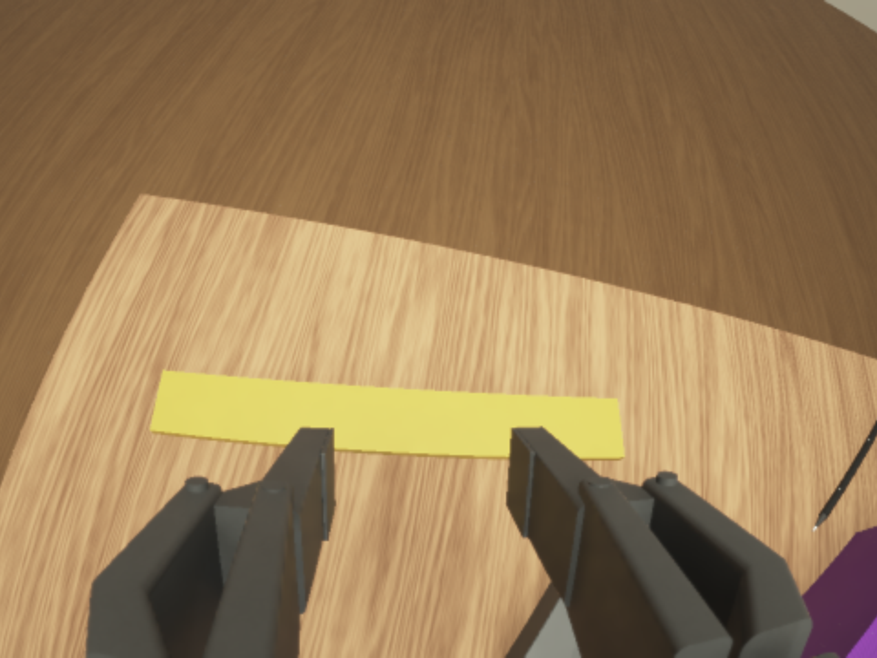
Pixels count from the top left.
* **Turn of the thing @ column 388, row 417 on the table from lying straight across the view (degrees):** 0
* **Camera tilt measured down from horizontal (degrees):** 60
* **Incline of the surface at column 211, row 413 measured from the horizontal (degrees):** 0
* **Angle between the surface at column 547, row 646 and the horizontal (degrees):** 1
